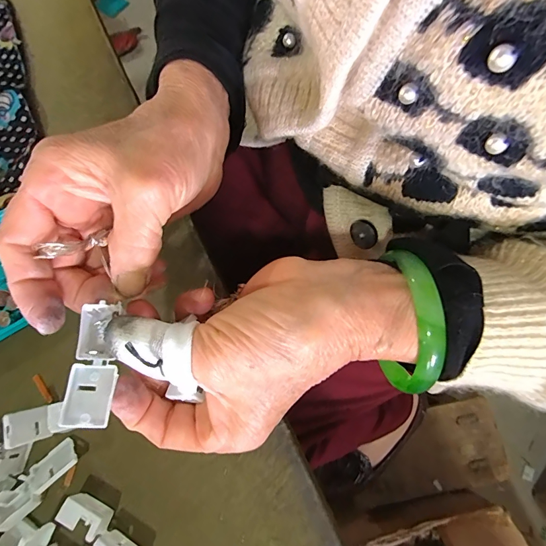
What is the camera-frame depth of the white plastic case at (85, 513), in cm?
21.3
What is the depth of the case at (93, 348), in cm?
17.7
